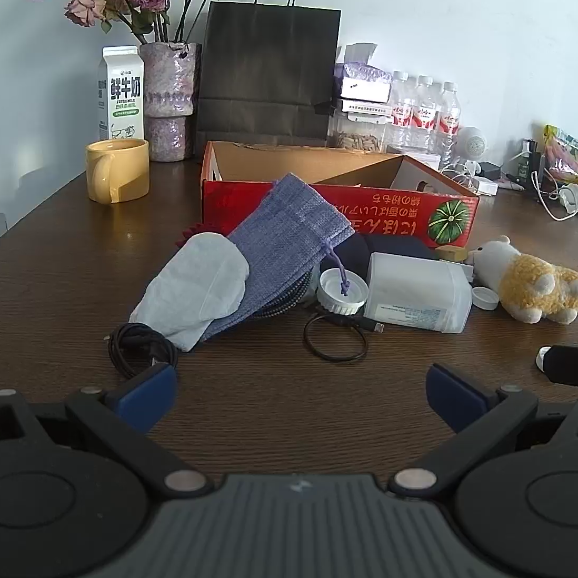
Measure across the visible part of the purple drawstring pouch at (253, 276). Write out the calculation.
Actual span ≈ 14.2 cm
Edge pixels: (199, 341), (322, 197)
Span in pixels = sqrt((322 - 199)^2 + (341 - 197)^2) = 189 px
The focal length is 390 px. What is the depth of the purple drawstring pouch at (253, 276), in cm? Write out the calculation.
Depth = focal length * actual span / span in pixels = 390 * 14.2 / 189 = 29.3 cm
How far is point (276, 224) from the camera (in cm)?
31.2
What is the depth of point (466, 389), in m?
0.107
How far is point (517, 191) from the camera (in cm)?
85.5
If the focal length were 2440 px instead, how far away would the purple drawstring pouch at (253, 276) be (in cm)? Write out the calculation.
Depth = focal length * actual span / span in pixels = 2440 * 14.2 / 189 = 183.3 cm
